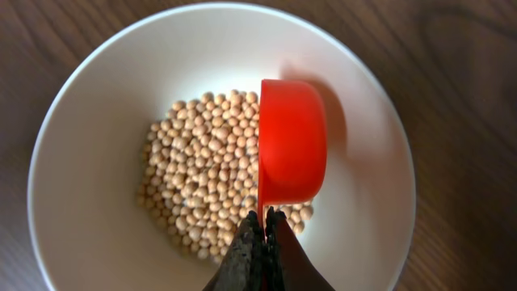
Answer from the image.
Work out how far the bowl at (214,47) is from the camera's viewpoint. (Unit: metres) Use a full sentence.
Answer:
Seen from the camera, the bowl at (214,47) lies at a depth of 0.139 metres.
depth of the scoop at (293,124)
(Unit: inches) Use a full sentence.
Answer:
Seen from the camera, the scoop at (293,124) lies at a depth of 4.0 inches.
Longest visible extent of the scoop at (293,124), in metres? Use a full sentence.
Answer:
A ruler laid along the scoop at (293,124) would read about 0.052 metres.
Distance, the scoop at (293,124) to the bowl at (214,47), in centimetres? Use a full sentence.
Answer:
The scoop at (293,124) and the bowl at (214,47) are 6.8 centimetres apart.
